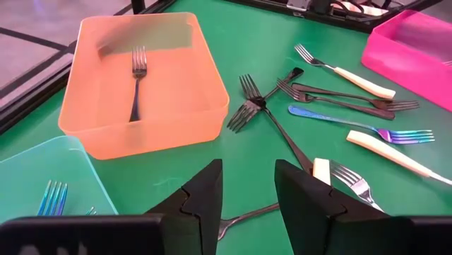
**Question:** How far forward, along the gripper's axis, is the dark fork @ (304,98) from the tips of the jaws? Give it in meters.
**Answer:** about 0.286 m

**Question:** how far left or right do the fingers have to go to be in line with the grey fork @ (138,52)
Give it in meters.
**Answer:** left by 0.178 m

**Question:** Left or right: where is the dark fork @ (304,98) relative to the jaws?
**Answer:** right

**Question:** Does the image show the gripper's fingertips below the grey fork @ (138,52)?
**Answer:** yes

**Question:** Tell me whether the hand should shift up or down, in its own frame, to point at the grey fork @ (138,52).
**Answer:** up

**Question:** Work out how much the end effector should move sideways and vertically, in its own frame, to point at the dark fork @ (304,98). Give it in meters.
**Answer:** right by 0.117 m, down by 0.027 m

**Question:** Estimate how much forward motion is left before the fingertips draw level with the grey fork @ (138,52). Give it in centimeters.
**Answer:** about 35.0 cm

